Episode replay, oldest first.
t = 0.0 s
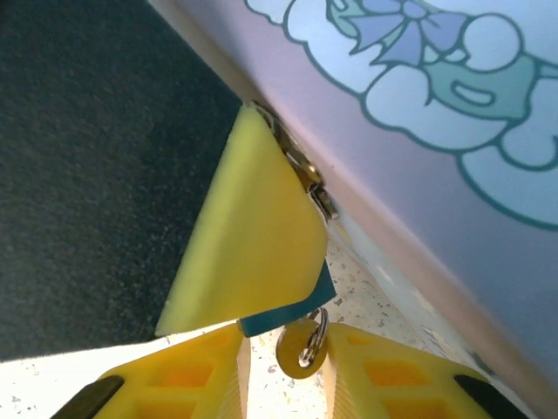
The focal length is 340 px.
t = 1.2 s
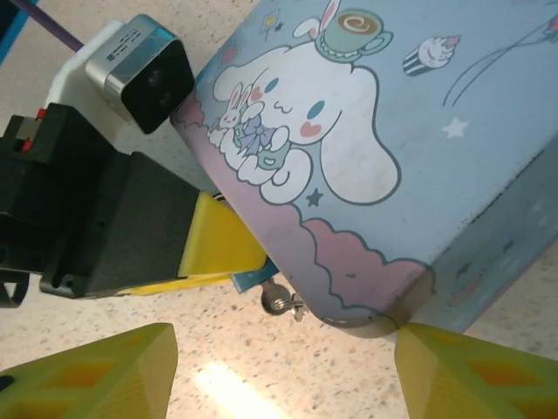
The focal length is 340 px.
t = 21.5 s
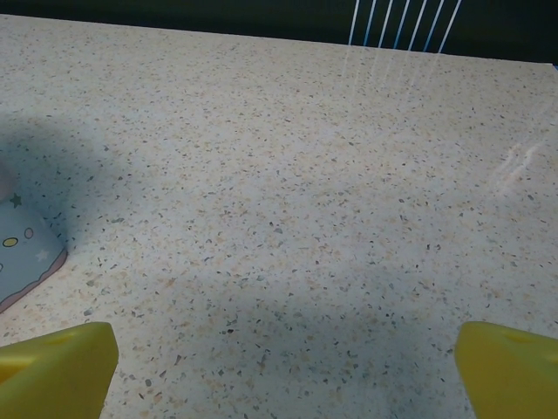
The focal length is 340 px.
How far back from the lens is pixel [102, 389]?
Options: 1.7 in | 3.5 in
3.5 in
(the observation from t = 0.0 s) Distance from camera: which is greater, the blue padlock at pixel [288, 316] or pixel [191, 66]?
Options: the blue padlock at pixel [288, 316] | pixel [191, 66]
the blue padlock at pixel [288, 316]
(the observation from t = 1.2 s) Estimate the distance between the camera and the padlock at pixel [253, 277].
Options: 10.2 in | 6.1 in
6.1 in
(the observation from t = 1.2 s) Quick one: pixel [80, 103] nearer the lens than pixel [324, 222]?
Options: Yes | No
No
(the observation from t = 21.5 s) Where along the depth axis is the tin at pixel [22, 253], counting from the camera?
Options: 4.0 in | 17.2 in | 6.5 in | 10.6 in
6.5 in
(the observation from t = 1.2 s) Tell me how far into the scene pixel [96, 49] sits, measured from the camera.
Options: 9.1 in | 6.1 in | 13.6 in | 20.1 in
6.1 in
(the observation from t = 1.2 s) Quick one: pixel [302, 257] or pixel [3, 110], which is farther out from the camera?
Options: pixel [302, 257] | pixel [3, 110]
pixel [3, 110]
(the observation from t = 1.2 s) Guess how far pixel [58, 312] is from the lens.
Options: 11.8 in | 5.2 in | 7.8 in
11.8 in
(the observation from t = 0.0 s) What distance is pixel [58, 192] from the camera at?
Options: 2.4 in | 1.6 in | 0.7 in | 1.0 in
1.6 in
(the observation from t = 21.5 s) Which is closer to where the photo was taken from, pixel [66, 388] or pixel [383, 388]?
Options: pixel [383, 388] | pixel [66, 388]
pixel [66, 388]
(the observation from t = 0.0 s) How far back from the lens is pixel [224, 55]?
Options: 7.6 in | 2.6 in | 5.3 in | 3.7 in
2.6 in
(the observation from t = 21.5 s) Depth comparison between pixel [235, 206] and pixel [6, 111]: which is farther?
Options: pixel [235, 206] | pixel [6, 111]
pixel [6, 111]
